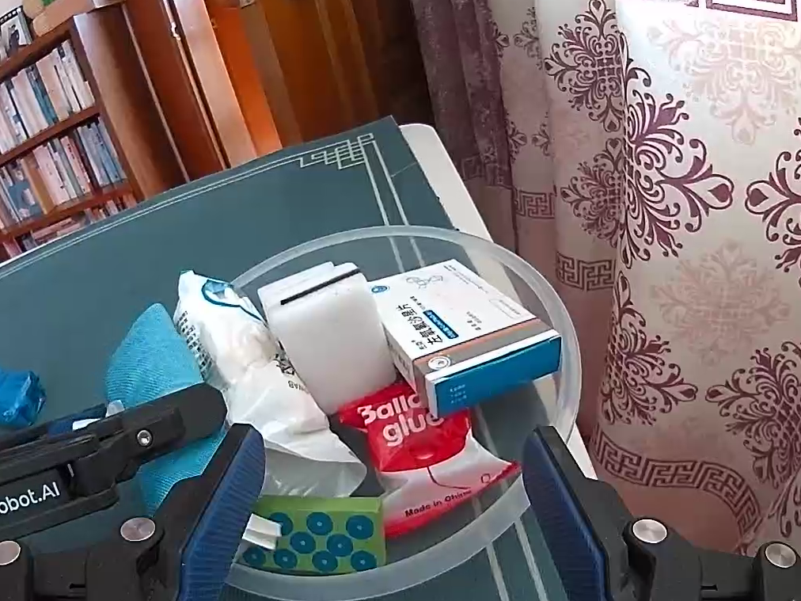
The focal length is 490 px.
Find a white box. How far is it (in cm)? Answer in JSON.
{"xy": [327, 338], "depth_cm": 21.1}
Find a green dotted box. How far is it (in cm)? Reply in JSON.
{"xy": [323, 532], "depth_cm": 16.0}
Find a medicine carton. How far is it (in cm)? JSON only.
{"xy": [469, 338], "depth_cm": 20.3}
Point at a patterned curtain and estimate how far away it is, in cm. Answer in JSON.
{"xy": [786, 243], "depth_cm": 20.5}
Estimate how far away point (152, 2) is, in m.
1.06
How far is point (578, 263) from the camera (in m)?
0.60
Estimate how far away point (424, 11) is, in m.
0.73
